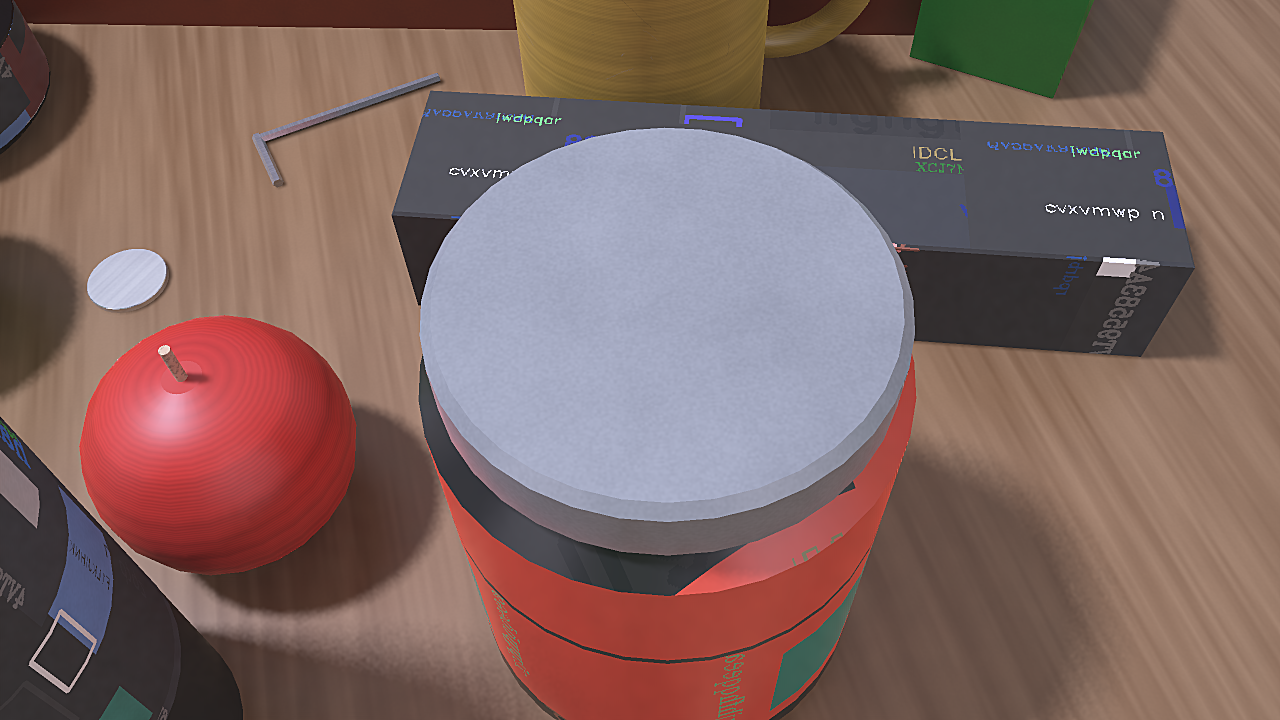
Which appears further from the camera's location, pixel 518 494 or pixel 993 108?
pixel 993 108

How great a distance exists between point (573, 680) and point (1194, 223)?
0.239 meters

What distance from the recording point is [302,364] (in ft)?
0.830

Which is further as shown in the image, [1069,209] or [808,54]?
[808,54]

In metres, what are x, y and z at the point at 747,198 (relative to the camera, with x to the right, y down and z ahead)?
(0.018, -0.028, 0.189)

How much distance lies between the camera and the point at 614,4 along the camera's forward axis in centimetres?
28.8

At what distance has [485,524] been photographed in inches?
6.94

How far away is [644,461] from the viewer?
0.525ft

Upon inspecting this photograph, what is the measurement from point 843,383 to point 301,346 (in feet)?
0.472

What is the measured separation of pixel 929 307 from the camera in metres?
0.297

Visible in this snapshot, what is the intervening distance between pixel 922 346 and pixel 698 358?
0.511 ft

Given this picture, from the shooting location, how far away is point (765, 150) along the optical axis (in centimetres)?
19.6

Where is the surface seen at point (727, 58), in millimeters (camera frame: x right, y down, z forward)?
(25, -85, 313)

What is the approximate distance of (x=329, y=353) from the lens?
312 millimetres

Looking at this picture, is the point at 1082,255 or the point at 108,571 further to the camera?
the point at 1082,255

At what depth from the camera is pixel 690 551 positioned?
165 mm

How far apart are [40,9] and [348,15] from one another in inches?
4.35

